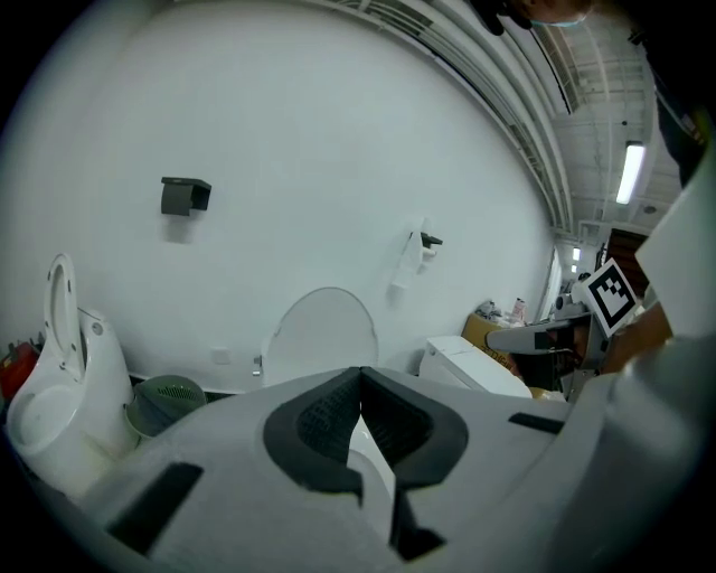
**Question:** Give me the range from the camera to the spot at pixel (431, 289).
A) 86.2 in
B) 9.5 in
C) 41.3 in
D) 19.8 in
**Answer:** C) 41.3 in

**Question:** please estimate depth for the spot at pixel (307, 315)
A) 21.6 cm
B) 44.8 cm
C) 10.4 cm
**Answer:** B) 44.8 cm

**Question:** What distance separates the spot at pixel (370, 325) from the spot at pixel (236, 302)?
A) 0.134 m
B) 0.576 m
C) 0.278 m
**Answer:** B) 0.576 m

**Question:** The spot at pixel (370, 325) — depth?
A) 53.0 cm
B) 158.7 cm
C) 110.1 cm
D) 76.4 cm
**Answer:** A) 53.0 cm

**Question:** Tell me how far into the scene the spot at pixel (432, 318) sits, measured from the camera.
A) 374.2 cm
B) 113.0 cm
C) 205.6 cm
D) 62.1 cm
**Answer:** B) 113.0 cm

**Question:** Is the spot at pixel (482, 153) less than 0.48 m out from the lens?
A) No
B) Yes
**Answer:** A) No

